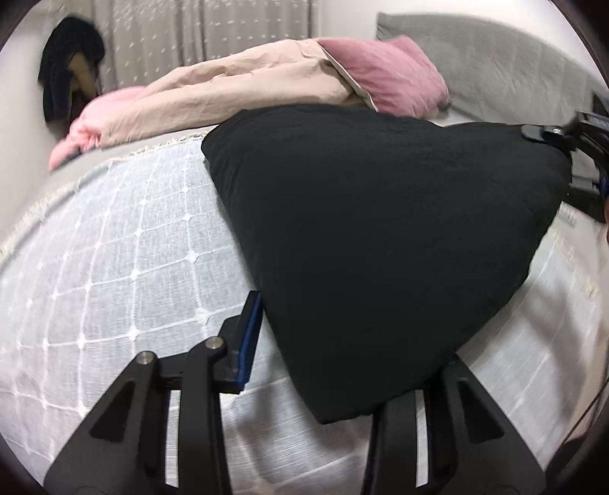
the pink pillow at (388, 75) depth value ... 537 mm
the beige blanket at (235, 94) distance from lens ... 535 mm
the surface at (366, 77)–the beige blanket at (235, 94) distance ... 388 mm
